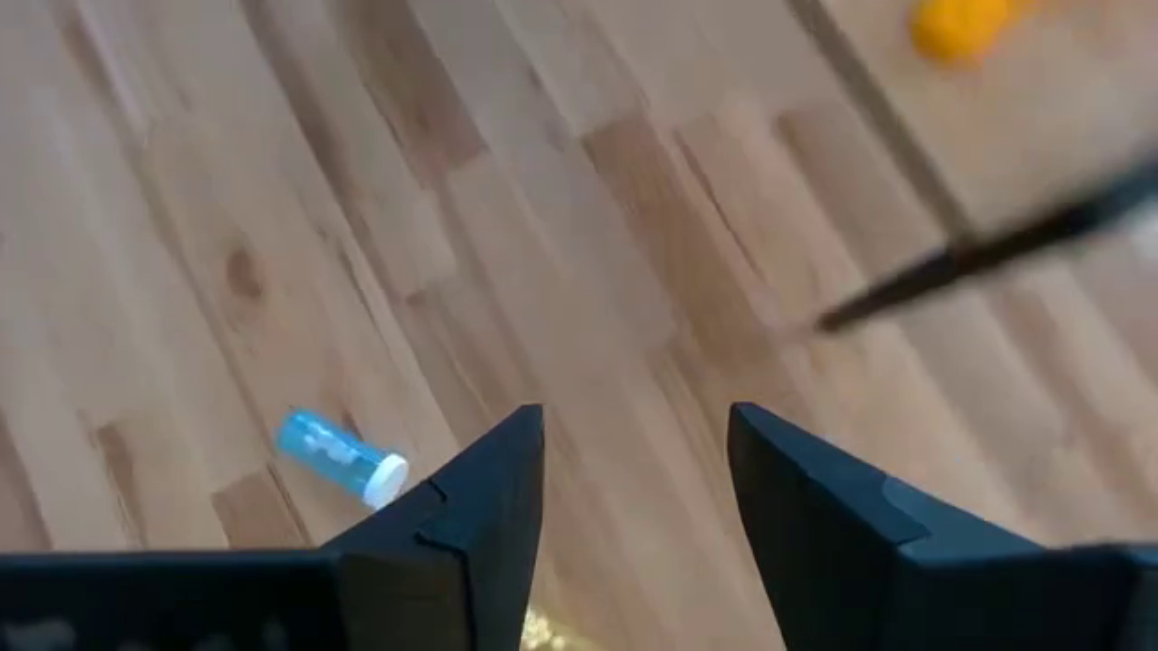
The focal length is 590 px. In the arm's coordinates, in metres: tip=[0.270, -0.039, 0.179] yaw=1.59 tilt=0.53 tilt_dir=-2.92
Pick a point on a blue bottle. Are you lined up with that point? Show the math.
Blue bottle: pixel (368, 469)
Spot straight below the gripper: (656, 422)
Offset right in the picture ~ -0.140 m
Offset up in the picture ~ -0.022 m
Picture right, in the arm's axes = (cos(yaw), sin(yaw)) = (cos(1.59), sin(1.59)) = (-0.019, 1.000)
Picture up, in the arm's axes = (-sin(yaw), cos(yaw)) = (-1.000, -0.019)
Move = offset right * picture right + offset up * picture up = -0.140 * (-0.019, 1.000) + (-0.022) * (-1.000, -0.019) = (0.025, -0.140) m
Goal = tip + move = (0.270, -0.039) + (0.025, -0.140) = (0.295, -0.179) m
Distance to move = sqrt(0.025**2 + (-0.140)**2) = 0.142 m
Lined up (within 0.02 m)? 0.142 >= 0.02, so no
